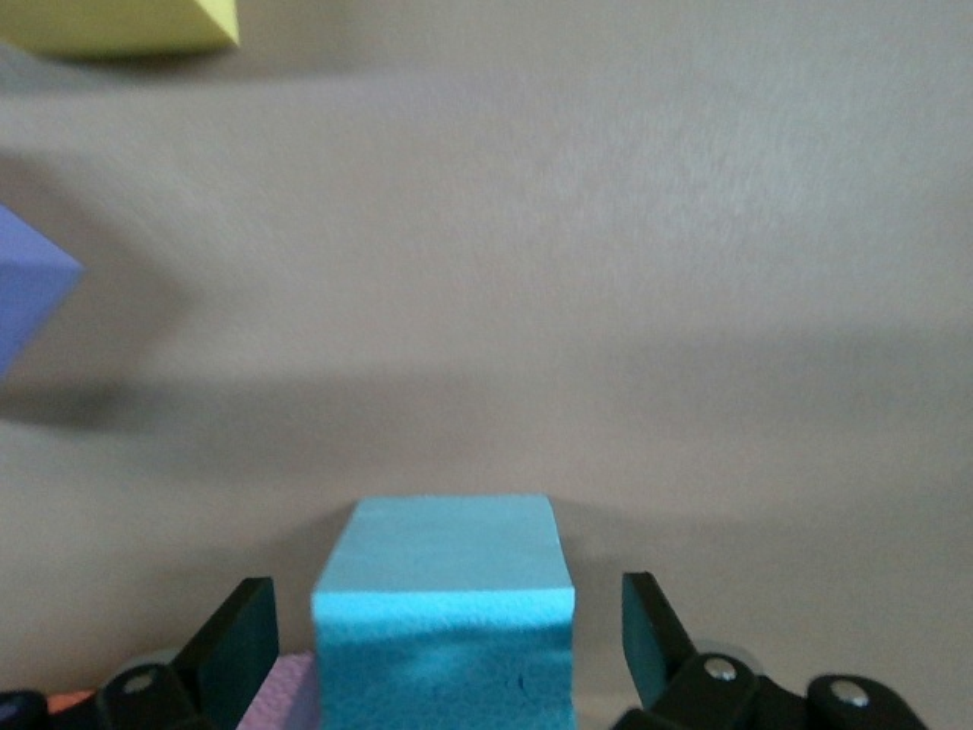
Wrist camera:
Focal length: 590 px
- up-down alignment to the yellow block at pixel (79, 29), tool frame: up by 14.8 centimetres
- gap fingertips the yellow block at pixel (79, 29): 17.7 centimetres
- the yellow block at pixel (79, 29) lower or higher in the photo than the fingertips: higher
